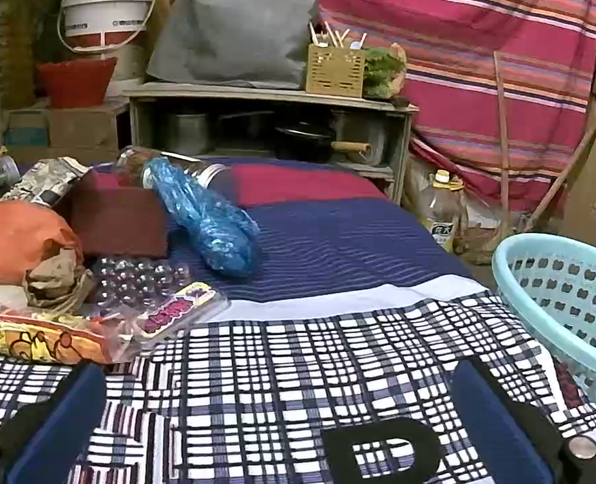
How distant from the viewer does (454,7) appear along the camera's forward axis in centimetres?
126.7

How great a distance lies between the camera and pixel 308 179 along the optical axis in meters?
0.520

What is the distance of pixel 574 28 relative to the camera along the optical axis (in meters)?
1.280

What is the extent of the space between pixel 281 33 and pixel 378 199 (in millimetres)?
737

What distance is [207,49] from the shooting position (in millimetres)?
1065

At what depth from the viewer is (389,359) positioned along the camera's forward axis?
241 mm

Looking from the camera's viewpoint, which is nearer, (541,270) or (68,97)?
(541,270)

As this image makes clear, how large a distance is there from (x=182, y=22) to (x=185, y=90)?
0.268 m

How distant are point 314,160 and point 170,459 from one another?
3.353ft

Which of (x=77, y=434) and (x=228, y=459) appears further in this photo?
(x=228, y=459)

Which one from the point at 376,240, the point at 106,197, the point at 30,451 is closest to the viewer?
the point at 30,451

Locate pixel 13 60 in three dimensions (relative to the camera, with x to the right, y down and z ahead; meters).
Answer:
(-0.786, -0.506, 0.889)

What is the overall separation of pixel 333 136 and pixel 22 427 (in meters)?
1.123

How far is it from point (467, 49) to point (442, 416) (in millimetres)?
1527

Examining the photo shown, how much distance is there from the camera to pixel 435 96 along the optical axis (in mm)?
1429

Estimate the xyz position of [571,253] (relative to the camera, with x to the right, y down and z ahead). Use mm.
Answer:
(317, 15, 411)

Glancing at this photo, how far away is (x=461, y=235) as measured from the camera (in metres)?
1.510

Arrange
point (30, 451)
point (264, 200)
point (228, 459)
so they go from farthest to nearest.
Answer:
point (264, 200) > point (228, 459) > point (30, 451)

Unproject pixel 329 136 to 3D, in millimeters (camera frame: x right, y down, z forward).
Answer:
(86, -285, 1112)

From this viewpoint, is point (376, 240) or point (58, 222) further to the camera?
point (376, 240)

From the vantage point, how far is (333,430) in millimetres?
198

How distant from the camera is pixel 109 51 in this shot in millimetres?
1050

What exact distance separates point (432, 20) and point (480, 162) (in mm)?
575
